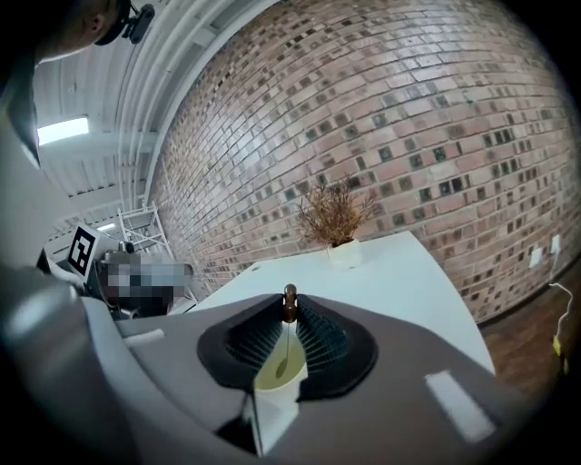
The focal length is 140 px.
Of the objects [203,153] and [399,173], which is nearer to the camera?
[399,173]

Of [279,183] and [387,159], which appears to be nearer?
[387,159]

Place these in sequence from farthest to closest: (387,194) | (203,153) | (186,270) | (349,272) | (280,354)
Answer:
(203,153)
(387,194)
(349,272)
(280,354)
(186,270)

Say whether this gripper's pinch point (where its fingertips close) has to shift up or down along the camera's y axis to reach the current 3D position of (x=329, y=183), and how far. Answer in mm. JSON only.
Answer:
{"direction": "up", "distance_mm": 231}

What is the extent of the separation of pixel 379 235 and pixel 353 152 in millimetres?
326

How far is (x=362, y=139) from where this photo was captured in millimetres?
405

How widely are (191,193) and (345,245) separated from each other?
1.250 m

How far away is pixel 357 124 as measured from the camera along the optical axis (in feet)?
1.295

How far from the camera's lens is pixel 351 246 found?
13.98 inches

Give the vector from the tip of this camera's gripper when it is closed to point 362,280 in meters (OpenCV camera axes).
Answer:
(0.184, 0.075, 0.202)

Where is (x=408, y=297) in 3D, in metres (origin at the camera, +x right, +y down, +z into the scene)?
(0.221, 0.129, 0.196)

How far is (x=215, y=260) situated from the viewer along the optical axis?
3.575 ft

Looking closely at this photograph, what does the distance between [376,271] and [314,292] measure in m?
0.172

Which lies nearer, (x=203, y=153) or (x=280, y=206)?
(x=280, y=206)

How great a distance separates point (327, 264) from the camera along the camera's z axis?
18.33 inches

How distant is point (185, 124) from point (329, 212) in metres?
1.410

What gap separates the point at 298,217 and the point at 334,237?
0.282 metres

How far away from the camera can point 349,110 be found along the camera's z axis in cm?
38.8

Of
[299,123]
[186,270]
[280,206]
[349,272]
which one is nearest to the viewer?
[186,270]

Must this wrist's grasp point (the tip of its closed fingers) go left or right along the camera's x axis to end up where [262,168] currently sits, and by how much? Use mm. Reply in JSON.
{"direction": "left", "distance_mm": 132}

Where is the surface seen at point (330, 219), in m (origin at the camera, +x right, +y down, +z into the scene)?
(0.101, -0.025, 0.345)

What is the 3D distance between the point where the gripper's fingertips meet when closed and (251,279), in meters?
0.553

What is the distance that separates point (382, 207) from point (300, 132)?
43.5 cm

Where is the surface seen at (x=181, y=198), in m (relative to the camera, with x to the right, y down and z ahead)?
(-1.095, -0.302, 1.131)

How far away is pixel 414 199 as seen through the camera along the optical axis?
0.380m

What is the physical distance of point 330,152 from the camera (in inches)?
18.48

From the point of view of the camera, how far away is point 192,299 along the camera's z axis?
1877mm
